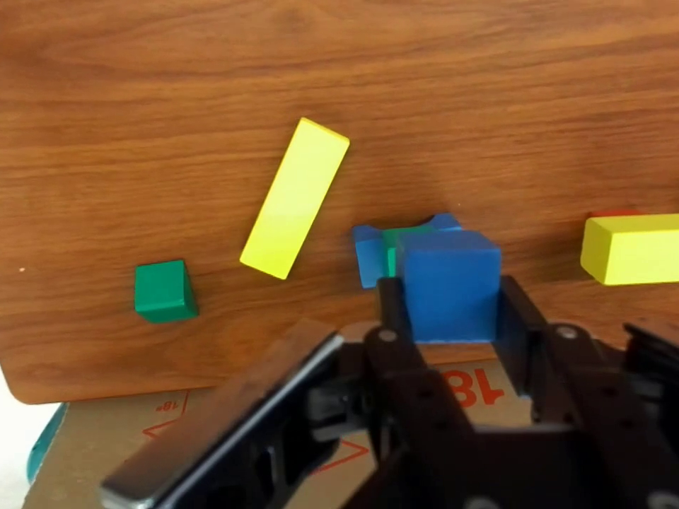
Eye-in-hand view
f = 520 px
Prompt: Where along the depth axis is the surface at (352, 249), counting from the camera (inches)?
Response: About 12.4 inches

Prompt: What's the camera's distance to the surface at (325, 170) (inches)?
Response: About 11.1 inches

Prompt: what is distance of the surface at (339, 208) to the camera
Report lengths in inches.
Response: About 12.1 inches

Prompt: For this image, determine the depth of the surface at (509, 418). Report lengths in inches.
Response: About 12.7 inches

